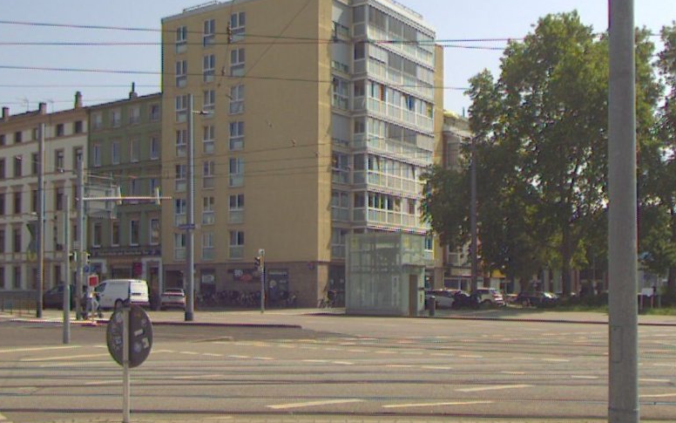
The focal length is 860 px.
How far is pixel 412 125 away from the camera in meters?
72.4

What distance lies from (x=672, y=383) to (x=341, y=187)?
178 ft

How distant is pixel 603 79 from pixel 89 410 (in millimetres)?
6121

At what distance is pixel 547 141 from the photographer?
59.2m

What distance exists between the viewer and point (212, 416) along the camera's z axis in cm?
821

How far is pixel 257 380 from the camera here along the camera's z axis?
11950 mm

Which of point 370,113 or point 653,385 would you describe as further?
point 370,113

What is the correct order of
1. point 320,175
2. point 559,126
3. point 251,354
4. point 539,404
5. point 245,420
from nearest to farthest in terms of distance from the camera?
point 245,420 < point 539,404 < point 251,354 < point 559,126 < point 320,175

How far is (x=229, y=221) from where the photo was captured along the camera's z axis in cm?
6588

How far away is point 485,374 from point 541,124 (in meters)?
49.4

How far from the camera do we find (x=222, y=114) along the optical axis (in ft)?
219

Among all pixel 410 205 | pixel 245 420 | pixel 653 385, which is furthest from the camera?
pixel 410 205

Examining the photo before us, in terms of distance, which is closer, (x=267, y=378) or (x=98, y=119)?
(x=267, y=378)

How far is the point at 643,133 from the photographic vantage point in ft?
188

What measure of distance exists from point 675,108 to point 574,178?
7.56 metres

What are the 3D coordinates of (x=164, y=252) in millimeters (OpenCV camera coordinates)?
(-14300, 3203, 69352)

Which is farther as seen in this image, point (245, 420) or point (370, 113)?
point (370, 113)

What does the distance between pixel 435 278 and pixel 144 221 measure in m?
26.4

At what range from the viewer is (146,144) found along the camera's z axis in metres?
71.6

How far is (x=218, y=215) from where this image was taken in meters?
66.4

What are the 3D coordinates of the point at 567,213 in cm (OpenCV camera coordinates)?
(1542, 19, 5969)

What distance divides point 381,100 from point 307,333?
4598 centimetres

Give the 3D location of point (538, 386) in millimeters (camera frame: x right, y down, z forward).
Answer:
(2691, 2279, 11702)
